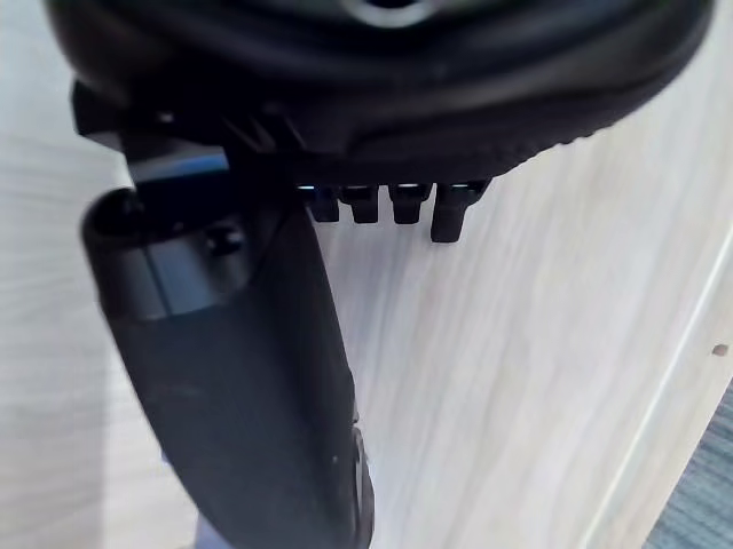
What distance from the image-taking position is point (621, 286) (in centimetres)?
13.6

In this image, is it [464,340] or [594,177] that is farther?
[464,340]

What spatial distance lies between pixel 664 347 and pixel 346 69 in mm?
153

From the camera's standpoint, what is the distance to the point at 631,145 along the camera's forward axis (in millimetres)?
130

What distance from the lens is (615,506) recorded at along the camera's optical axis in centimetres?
14.5

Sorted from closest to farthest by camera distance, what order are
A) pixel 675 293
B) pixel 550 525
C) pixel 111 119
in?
pixel 111 119, pixel 675 293, pixel 550 525

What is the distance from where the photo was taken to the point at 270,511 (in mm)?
70

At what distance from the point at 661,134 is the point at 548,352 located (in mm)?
94

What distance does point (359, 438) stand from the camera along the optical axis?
0.092 meters

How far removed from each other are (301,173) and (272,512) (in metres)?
0.069

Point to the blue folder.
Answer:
(209, 538)

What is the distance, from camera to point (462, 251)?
0.166 m

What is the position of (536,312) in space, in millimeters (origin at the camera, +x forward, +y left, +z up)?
(153, -72, -14)

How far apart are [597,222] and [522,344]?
0.196ft

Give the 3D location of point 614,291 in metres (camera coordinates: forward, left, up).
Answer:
(0.138, -0.095, -0.004)

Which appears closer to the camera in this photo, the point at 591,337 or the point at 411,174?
the point at 411,174

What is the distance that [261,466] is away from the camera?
6.4 centimetres

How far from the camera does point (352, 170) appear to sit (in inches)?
2.73
